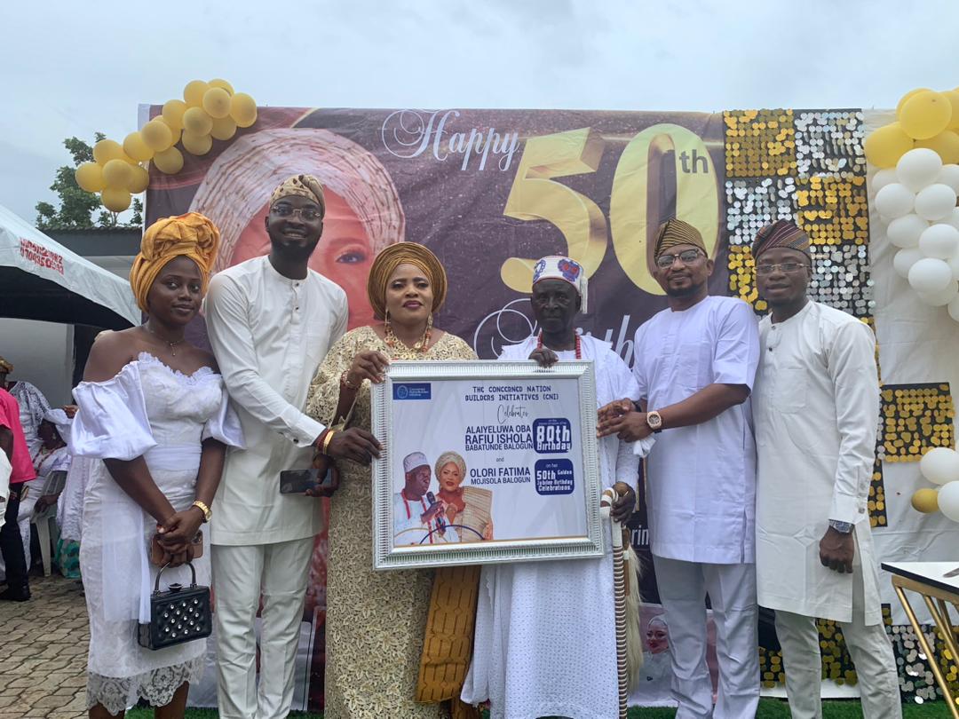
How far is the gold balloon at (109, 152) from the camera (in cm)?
385.4
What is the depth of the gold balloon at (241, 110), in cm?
383.8
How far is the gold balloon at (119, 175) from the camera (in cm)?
379.9
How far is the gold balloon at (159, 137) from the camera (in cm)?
374.6
